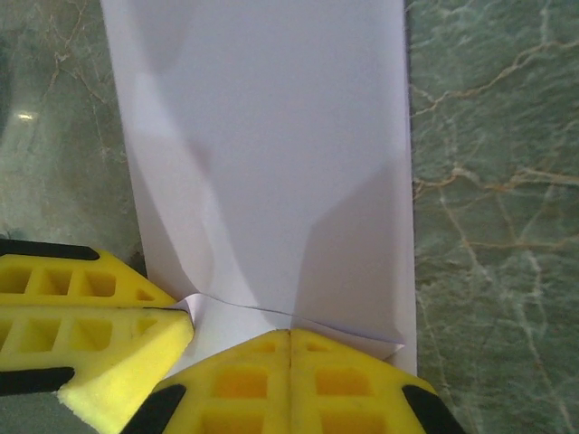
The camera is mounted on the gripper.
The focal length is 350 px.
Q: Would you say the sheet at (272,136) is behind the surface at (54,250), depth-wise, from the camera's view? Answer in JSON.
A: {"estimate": false}
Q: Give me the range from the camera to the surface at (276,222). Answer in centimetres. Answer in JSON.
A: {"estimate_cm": 9.1}
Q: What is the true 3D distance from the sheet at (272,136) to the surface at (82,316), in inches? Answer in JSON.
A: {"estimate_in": 2.9}
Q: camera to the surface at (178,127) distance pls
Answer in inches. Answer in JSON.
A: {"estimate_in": 4.3}
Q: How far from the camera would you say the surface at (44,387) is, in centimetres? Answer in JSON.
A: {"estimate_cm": 8.2}
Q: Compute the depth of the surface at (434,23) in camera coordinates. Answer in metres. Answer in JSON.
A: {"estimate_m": 0.063}
